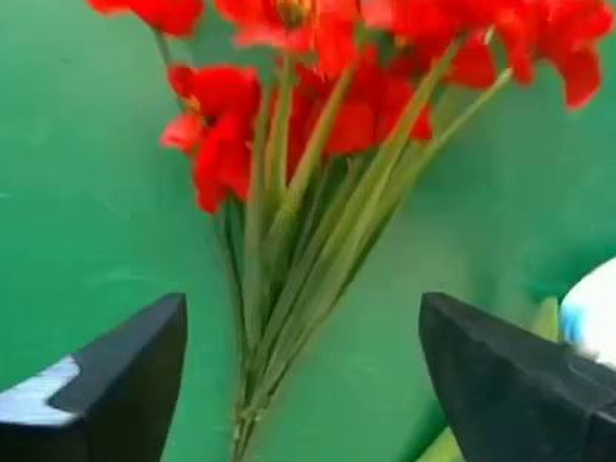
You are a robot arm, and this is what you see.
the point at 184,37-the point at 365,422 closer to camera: point at 184,37
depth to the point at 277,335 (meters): 0.182
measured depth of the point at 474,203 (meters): 0.179
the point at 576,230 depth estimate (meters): 0.181
